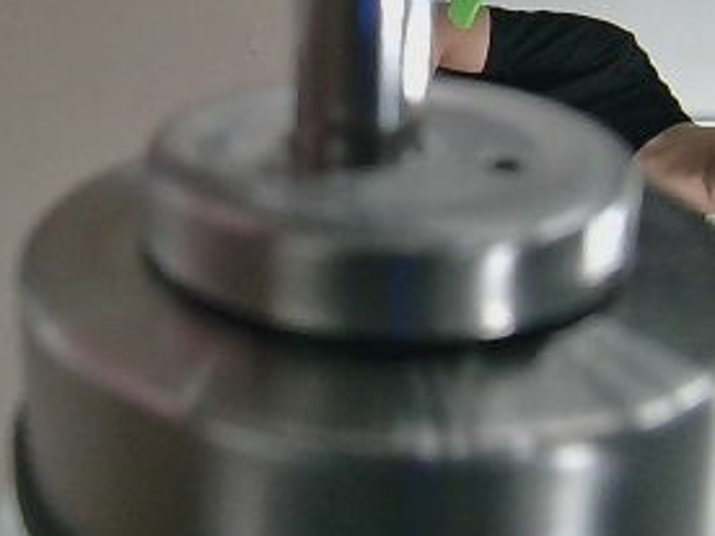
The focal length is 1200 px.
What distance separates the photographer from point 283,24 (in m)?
0.582

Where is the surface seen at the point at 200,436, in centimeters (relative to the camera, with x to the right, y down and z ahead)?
(-1.9, 2.1, 15.0)

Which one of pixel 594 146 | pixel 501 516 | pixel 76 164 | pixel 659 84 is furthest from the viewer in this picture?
pixel 659 84

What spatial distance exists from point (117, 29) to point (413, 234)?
0.282 m

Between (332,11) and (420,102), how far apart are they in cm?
2.3

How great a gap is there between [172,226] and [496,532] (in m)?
0.059

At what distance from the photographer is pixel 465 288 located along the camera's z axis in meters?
0.159

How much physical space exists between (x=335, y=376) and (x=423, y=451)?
16 millimetres

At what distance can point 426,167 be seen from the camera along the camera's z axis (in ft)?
0.586

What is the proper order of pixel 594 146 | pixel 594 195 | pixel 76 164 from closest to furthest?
pixel 594 195 → pixel 594 146 → pixel 76 164

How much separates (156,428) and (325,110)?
0.169 feet

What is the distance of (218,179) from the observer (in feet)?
0.553

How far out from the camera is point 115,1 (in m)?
0.409

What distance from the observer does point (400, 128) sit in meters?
0.176

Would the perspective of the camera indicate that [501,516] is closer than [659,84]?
Yes

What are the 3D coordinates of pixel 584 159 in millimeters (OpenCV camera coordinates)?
(34, -17, 187)

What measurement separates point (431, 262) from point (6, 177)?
225mm

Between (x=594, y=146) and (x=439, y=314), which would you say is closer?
(x=439, y=314)

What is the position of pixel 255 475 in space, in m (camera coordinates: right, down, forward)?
(-0.013, 0.025, 0.148)

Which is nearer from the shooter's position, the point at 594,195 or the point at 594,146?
the point at 594,195

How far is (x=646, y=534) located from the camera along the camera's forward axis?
17.1 centimetres

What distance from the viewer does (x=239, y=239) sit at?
16.1cm

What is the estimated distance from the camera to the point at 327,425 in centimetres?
14.8
